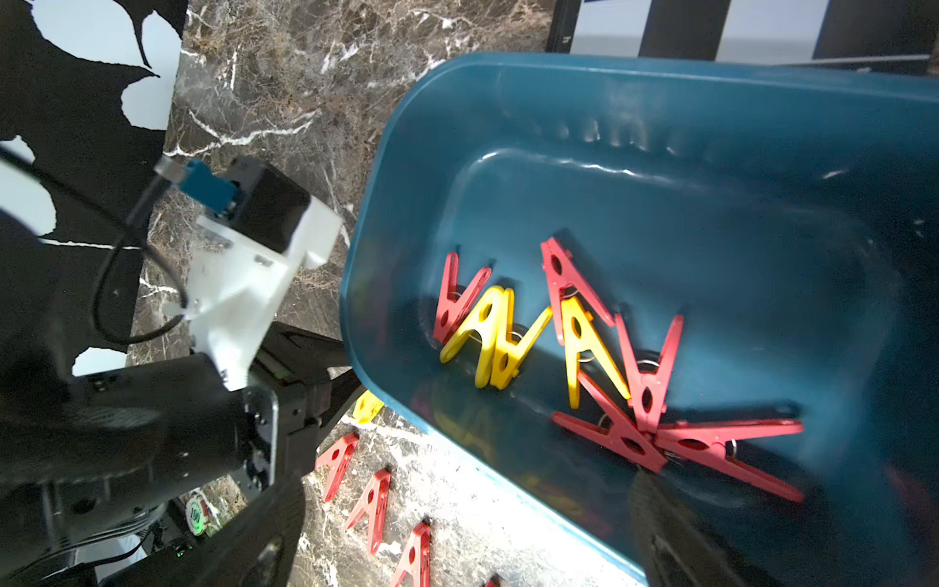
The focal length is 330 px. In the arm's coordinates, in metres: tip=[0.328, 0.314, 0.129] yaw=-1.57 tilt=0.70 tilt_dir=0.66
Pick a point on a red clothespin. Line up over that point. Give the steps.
Red clothespin: at (337, 455)
Where the gripper would land: (551, 409)
Gap right in the picture ≈ -0.164 m
Gap up in the picture ≈ -0.050 m
Picture right, in the arm's axes = (cos(yaw), sin(yaw)) = (cos(-1.57), sin(-1.57)) = (0.001, -1.000)
Picture up, in the arm's axes = (-sin(yaw), cos(yaw)) = (1.000, 0.001)
Move = gap right × picture right + gap up × picture up = -0.164 × (0.001, -1.000) + (-0.050) × (1.000, 0.001) = (-0.050, 0.164) m
New position = tip + move = (0.328, 0.314) + (-0.050, 0.164) = (0.278, 0.478) m
Distance to move = √((-0.050)² + 0.164²) = 0.171 m
Lined up before moving (within 0.02 m)? 0.171 ≥ 0.02, so no
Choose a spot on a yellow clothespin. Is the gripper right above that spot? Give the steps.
Yellow clothespin: at (582, 339)
Where the gripper would land: (551, 409)
Gap right in the picture ≈ 0.019 m
Gap up in the picture ≈ 0.038 m
Picture right, in the arm's axes = (cos(yaw), sin(yaw)) = (cos(-1.57), sin(-1.57)) = (0.001, -1.000)
Picture up, in the arm's axes = (-sin(yaw), cos(yaw)) = (1.000, 0.001)
Move = gap right × picture right + gap up × picture up = 0.019 × (0.001, -1.000) + 0.038 × (1.000, 0.001) = (0.038, -0.019) m
New position = tip + move = (0.328, 0.314) + (0.038, -0.019) = (0.366, 0.295) m
Distance to move = √(0.038² + (-0.019)²) = 0.042 m
Lined up (within 0.02 m)? 0.042 ≥ 0.02, so no
